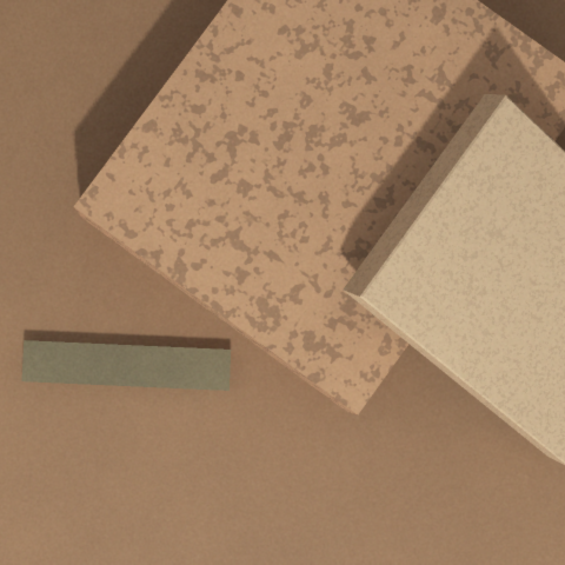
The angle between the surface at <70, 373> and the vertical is 90 deg.
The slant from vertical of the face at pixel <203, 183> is 90 deg.
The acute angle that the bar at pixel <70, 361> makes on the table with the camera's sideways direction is 2 deg.
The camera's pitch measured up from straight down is 6 deg.
